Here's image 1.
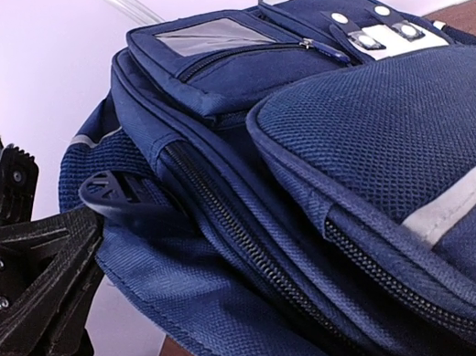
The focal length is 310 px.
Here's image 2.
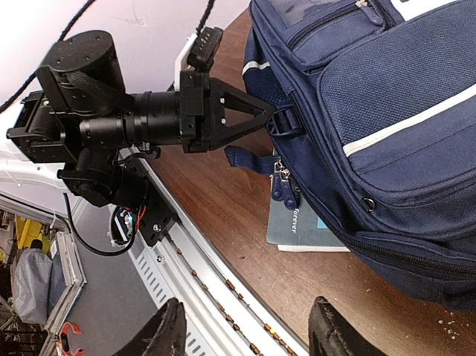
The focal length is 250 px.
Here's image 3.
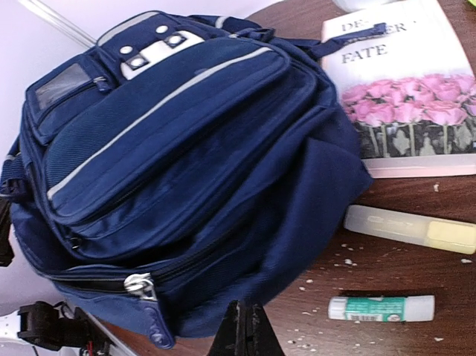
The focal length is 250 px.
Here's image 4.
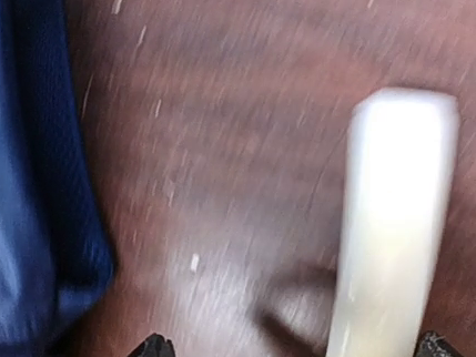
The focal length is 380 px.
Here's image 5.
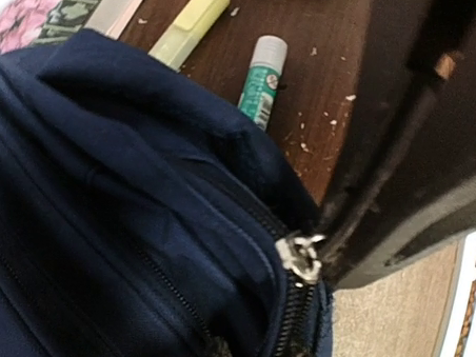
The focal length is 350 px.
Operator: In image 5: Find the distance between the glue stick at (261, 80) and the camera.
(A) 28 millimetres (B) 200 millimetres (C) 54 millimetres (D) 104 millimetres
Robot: (B) 200 millimetres
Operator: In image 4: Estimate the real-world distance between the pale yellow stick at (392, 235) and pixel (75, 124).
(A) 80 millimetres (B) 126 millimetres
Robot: (B) 126 millimetres
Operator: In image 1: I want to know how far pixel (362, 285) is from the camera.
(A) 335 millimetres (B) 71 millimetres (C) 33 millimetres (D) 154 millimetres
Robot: (B) 71 millimetres
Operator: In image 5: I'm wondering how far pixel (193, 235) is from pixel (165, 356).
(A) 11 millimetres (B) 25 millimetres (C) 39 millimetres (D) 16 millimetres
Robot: (C) 39 millimetres
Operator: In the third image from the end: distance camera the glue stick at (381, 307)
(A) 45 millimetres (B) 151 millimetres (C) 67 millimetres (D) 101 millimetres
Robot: (B) 151 millimetres
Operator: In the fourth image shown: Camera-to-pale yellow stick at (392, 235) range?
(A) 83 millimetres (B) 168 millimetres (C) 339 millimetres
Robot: (A) 83 millimetres
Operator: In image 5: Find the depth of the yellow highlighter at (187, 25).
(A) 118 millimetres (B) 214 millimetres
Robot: (B) 214 millimetres
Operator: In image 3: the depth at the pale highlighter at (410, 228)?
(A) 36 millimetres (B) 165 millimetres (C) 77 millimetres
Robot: (B) 165 millimetres
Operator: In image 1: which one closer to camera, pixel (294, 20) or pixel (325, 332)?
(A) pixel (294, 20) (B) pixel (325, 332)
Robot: (B) pixel (325, 332)
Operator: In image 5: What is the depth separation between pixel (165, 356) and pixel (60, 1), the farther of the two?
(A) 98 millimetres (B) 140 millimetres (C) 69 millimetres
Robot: (A) 98 millimetres
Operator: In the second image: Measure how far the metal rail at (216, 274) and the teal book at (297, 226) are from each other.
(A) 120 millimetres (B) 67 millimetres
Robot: (A) 120 millimetres
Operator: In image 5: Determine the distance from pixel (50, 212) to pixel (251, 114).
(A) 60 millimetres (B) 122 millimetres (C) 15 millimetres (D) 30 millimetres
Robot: (B) 122 millimetres
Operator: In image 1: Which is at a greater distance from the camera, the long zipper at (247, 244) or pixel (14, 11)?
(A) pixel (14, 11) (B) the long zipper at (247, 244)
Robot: (A) pixel (14, 11)
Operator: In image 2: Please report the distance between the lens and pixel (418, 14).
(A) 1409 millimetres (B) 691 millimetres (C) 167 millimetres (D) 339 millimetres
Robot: (C) 167 millimetres
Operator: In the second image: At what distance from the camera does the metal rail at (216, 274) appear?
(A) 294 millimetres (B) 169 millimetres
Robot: (A) 294 millimetres
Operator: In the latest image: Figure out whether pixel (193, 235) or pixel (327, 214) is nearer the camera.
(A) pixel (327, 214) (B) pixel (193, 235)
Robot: (A) pixel (327, 214)
